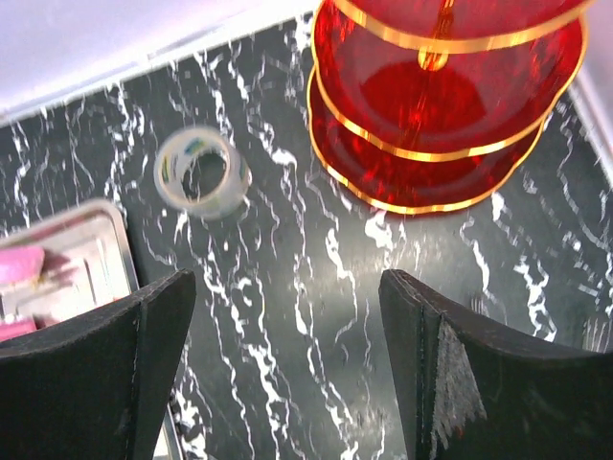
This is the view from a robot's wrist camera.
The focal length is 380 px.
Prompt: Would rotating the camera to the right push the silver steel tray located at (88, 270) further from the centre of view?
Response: Yes

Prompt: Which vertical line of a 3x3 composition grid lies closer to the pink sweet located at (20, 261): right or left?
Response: Left

